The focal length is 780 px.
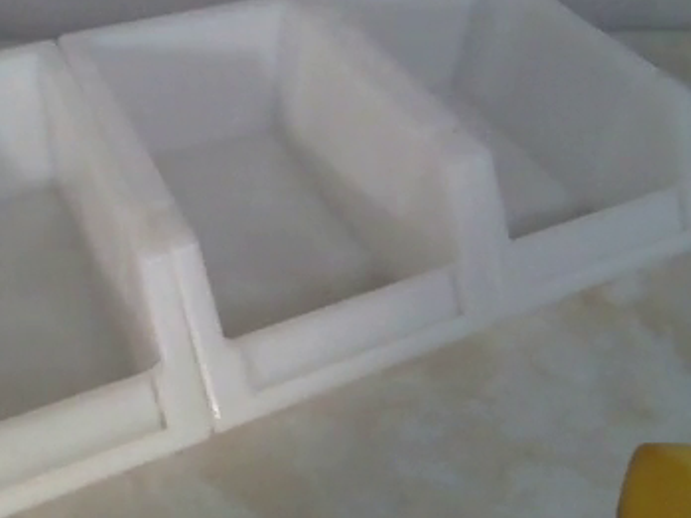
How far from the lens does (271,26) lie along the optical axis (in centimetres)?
37.7

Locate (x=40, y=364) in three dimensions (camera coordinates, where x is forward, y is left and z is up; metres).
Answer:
(0.307, 0.123, -0.043)

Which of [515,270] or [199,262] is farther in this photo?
[515,270]

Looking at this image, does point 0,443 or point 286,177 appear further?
point 286,177

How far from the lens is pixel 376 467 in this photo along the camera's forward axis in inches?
11.79

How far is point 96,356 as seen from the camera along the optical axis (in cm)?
31.4

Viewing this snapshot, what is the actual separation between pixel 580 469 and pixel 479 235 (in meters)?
0.094

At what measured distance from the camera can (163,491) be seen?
0.920 ft

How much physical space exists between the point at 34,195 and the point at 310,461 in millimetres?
190

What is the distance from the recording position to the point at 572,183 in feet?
1.361

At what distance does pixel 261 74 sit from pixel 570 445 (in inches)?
8.79

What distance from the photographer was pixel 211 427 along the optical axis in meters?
0.269

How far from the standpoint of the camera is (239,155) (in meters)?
0.411

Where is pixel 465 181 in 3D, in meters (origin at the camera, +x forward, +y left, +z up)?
(0.309, -0.045, 0.030)

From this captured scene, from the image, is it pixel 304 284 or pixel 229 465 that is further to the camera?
pixel 304 284

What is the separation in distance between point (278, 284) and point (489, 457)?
11.2 cm

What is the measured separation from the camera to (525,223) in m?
0.402
